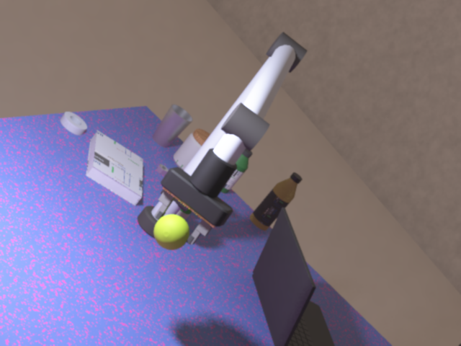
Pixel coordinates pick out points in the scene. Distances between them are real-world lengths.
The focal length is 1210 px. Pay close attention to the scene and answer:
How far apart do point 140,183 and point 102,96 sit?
2.539 m

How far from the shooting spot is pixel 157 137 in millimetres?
3134

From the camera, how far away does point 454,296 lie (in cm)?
624.5

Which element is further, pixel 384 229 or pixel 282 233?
pixel 384 229

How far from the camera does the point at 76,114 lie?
2.947 meters

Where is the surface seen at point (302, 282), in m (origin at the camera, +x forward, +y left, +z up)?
(2.583, -0.153, -0.233)

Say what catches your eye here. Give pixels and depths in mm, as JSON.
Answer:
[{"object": "laptop", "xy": [288, 290], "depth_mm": 2641}]

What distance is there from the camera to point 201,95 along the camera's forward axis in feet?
20.227

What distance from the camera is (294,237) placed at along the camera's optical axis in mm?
2680

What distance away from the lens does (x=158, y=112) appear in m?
5.571

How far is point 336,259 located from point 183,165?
8.479ft

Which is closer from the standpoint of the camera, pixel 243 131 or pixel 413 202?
pixel 243 131

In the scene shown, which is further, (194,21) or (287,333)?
(194,21)

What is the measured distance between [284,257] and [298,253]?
76 mm

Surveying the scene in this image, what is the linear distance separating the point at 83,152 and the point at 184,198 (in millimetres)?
613

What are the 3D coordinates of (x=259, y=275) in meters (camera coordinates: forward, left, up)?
(2.817, -0.068, -0.239)

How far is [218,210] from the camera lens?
2.233 meters

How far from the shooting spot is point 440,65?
6.609 m
